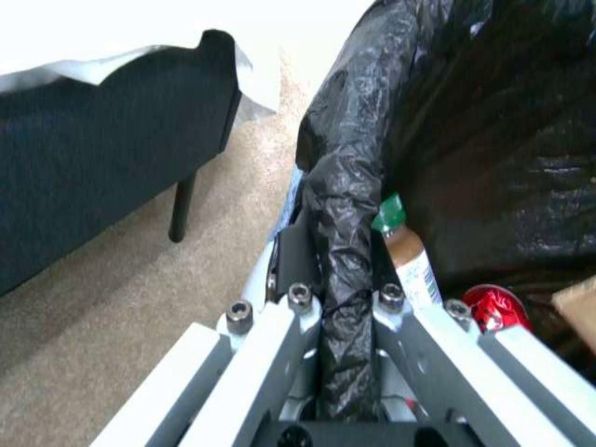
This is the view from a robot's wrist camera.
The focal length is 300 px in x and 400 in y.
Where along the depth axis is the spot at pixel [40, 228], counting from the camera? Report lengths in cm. Approx. 25.0 cm
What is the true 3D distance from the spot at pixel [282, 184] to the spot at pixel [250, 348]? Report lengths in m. Approx. 0.607 m
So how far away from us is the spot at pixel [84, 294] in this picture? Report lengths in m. Approx. 0.439 m
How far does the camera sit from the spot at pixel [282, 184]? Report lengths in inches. Approx. 26.5 in
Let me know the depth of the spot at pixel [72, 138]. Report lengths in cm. Approx. 22.2 cm
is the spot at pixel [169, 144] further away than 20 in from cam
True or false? False
